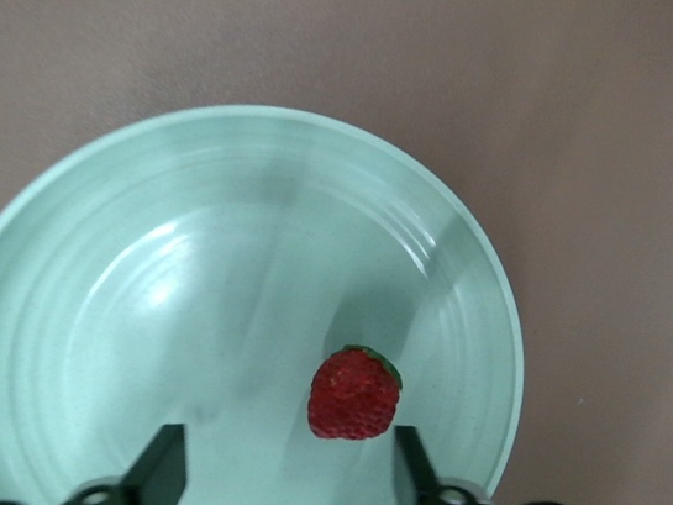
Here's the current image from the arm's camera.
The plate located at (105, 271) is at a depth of 16.3 cm.
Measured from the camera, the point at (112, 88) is 16.3 cm away.
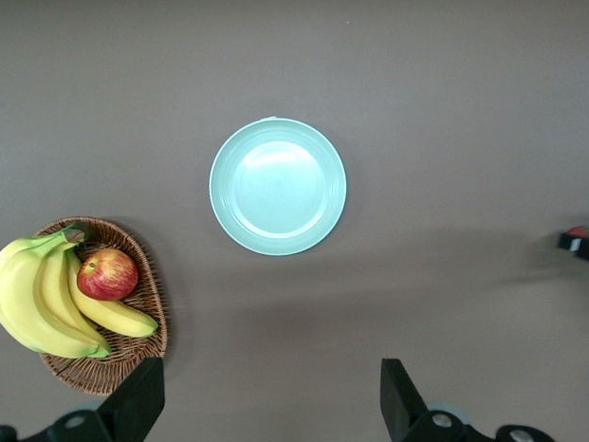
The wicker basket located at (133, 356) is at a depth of 57.8 cm.
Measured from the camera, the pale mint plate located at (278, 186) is 54.9 cm away.
